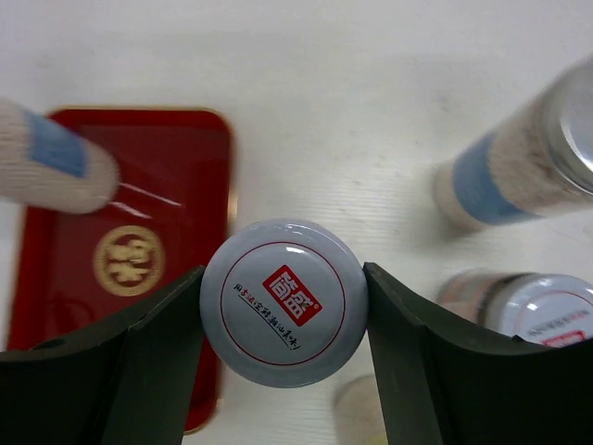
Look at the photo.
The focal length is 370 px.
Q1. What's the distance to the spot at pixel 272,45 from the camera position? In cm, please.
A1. 30.3 centimeters

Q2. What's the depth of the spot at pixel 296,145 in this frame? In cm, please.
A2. 29.3 centimeters

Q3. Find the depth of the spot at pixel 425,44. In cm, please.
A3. 29.5 centimeters

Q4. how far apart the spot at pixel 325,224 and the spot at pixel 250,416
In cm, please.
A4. 15.6 centimeters

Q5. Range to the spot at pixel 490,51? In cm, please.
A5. 29.1 centimeters

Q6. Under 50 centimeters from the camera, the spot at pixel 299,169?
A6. yes

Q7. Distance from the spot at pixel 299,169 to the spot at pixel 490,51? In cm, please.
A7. 18.2 centimeters

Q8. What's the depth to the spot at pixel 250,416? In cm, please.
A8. 27.2 centimeters

